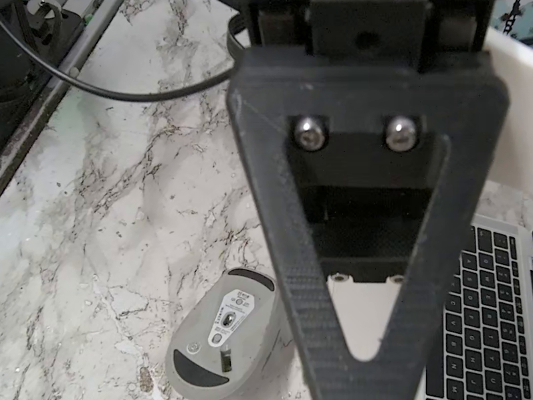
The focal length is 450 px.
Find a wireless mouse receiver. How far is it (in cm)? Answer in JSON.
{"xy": [229, 331], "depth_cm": 32.0}
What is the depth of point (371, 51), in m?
0.100
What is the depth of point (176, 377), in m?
0.298
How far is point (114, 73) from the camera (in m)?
0.448
